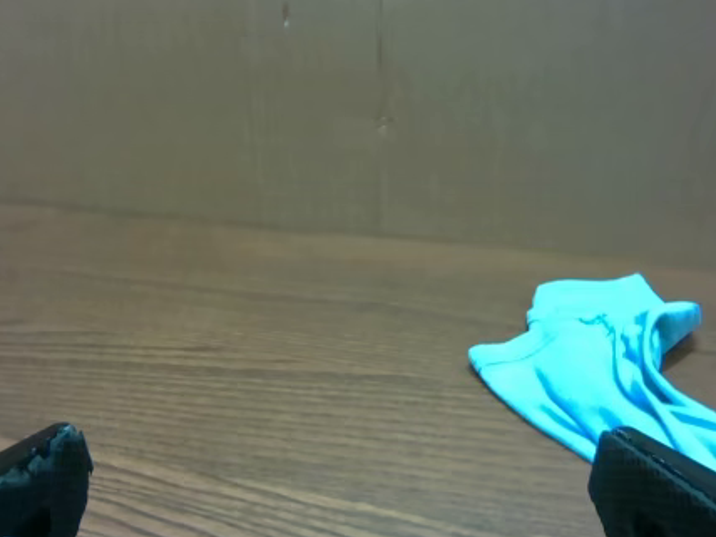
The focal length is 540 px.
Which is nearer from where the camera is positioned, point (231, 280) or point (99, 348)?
point (99, 348)

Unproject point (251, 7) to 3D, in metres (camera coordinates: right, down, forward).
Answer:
(-0.111, -0.272, 0.553)

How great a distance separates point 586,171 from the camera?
0.561 m

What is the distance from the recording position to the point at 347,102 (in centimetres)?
57.9

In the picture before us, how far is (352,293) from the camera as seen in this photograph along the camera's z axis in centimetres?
52.3

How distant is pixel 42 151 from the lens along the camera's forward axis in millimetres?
690

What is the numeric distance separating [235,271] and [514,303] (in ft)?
0.915

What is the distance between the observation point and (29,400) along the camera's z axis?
14.90 inches

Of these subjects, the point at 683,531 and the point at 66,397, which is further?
the point at 66,397

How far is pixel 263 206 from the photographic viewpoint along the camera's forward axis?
0.658 meters

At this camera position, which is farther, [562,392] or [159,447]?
[562,392]

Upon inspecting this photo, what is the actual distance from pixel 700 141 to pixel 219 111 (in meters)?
0.498

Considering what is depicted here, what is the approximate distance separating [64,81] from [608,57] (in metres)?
0.604

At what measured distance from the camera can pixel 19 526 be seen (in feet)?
0.248

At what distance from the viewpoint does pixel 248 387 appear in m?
0.398

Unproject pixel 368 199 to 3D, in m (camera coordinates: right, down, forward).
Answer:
(0.012, -0.079, 0.626)

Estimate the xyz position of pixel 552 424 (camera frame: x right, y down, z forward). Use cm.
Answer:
(12.7, 10.2, 36.1)

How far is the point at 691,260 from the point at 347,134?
0.390m

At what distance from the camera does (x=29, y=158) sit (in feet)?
2.292

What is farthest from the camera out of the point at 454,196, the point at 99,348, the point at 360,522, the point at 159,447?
the point at 454,196

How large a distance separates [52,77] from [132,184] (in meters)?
0.156

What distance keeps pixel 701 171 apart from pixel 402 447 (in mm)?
419

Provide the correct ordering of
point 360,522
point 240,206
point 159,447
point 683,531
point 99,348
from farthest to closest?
point 240,206 → point 99,348 → point 159,447 → point 360,522 → point 683,531
